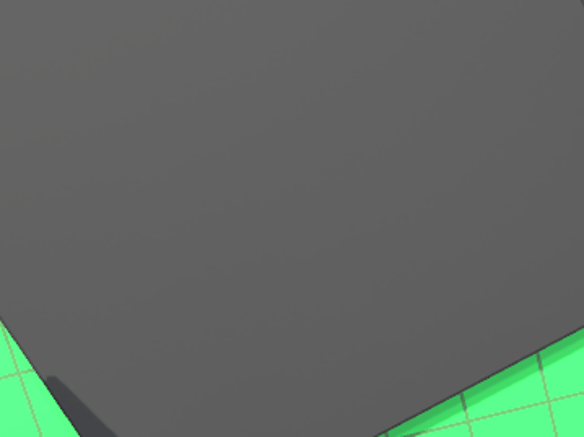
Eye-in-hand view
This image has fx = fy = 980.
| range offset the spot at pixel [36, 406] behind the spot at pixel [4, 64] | 1.5in |
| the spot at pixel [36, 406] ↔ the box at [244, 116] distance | 2.7in |
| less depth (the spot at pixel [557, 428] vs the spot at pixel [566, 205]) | the spot at pixel [566, 205] |
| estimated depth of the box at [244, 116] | 5.0in |
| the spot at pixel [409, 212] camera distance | 5.1in |
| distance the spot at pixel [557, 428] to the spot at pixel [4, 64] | 4.1in |
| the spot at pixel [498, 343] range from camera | 5.3in |
